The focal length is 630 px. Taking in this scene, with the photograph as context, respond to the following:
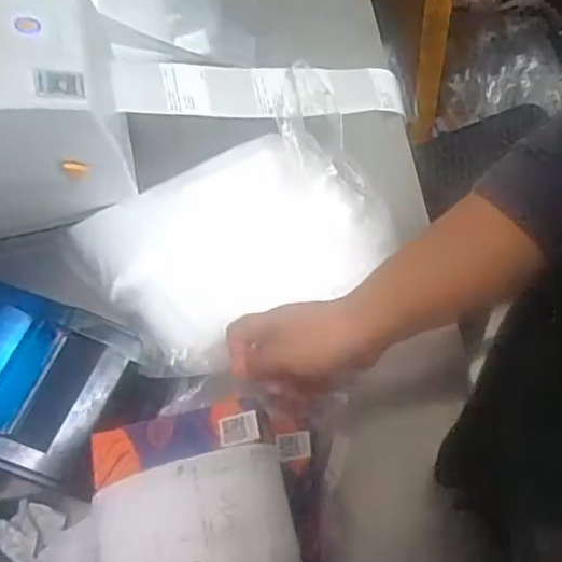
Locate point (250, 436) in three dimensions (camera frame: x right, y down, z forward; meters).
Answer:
(-0.016, 0.102, 0.412)

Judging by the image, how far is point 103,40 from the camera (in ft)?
1.976

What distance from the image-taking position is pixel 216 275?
566 mm

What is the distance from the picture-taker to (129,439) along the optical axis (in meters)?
0.420

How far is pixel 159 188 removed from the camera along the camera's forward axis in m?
0.615

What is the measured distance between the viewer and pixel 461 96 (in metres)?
1.341

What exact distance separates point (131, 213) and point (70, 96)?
123mm

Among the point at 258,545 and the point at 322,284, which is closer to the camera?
the point at 258,545

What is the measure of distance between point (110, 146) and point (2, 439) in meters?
0.243

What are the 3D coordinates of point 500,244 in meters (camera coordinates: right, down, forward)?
(0.148, -0.024, 0.401)

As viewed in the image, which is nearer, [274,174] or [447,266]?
[447,266]

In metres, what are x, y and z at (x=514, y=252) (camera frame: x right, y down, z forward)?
(0.157, -0.019, 0.400)

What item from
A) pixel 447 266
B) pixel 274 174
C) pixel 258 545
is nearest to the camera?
pixel 258 545

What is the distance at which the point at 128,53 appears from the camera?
61.7cm

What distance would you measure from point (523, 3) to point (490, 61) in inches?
9.80

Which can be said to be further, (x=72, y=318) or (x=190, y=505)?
(x=72, y=318)

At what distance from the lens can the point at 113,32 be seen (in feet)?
2.025

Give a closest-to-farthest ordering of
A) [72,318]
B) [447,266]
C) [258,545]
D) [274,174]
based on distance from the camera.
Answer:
[258,545] → [447,266] → [72,318] → [274,174]

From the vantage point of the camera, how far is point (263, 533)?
376mm

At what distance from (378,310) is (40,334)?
244 millimetres

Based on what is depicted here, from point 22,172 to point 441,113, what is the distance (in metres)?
1.026

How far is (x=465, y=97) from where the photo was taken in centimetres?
133.9

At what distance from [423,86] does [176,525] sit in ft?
3.434
